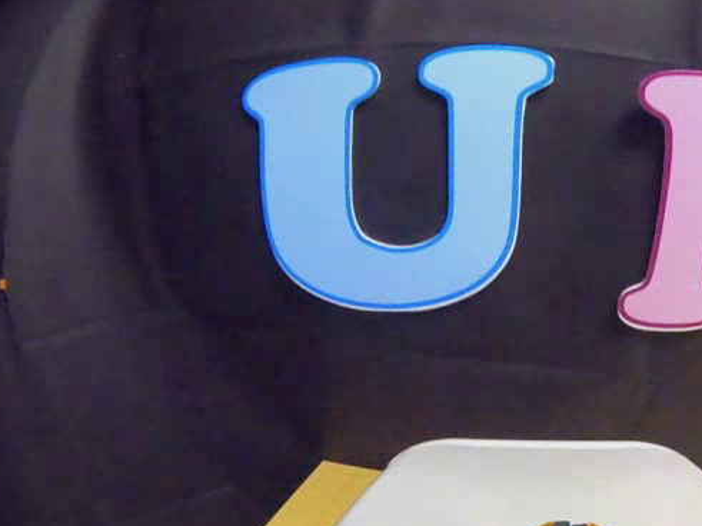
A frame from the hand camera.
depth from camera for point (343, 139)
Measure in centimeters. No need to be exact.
46 centimeters
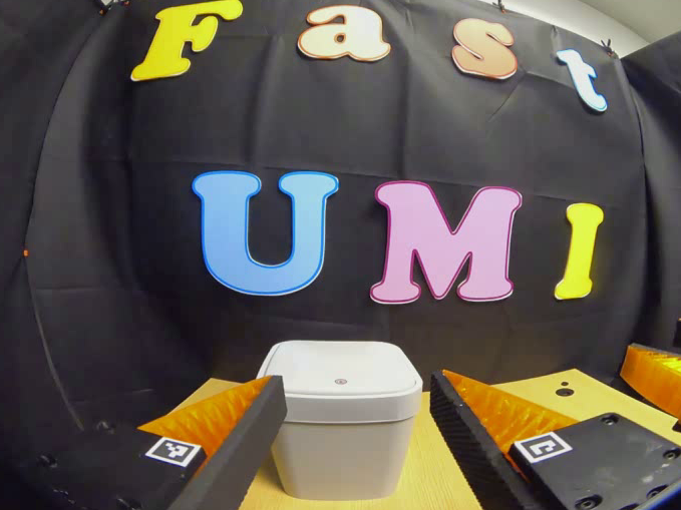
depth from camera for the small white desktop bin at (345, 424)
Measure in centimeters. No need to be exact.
33 centimeters
